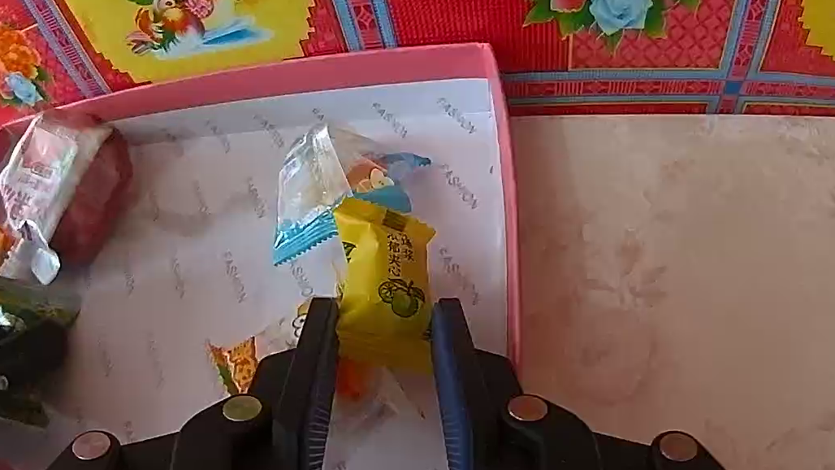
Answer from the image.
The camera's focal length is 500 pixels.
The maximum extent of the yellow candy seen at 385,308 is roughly 1.5 in.
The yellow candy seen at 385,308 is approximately 0.8 in in width.
